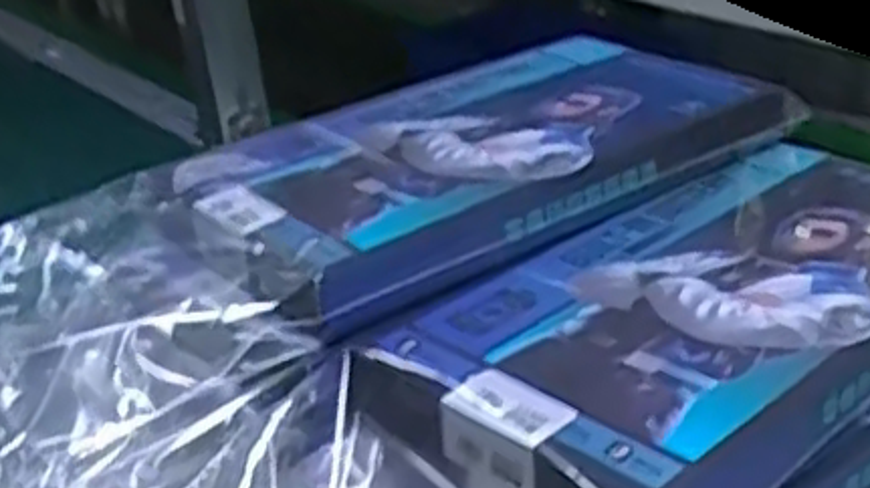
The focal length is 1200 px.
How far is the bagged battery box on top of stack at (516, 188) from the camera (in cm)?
35.2
